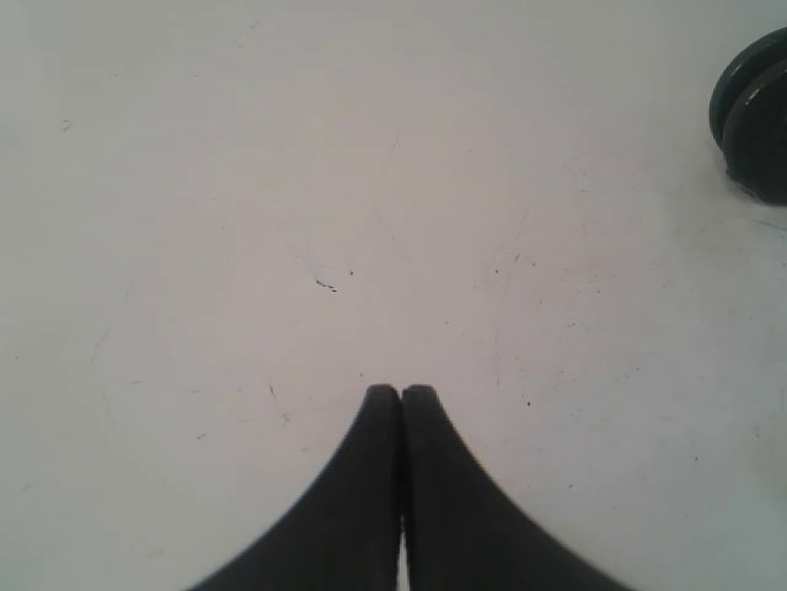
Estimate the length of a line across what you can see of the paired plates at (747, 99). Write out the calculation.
True span: about 8.7 cm
Opposite edges: (747, 47), (747, 192)
Span in the image = 192 - 47 = 145 px
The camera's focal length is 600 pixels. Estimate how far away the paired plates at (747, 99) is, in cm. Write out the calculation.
Distance = focal length * true span / span in the image = 600 * 8.7 / 145 = 36.0 cm
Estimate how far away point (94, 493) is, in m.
0.24
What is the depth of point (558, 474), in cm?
24.8
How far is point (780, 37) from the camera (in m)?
0.36
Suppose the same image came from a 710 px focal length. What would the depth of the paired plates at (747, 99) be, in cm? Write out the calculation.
Distance = focal length * true span / span in the image = 710 * 8.7 / 145 = 42.6 cm
